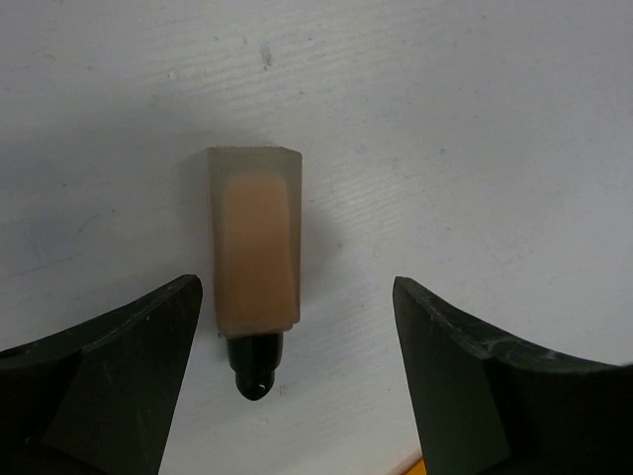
Which object has the greater depth, the brown lipstick at x=255, y=248 or the surface at x=494, y=270?
=> the surface at x=494, y=270
Find the depth of the surface at x=73, y=295.
=> roughly 6.0 in
Compute the depth of the surface at x=295, y=219 in camera coordinates.
=> roughly 5.6 in
Ranking the surface at x=394, y=338 and the surface at x=402, y=285 by distance from the camera, which comes out farther?
=> the surface at x=394, y=338
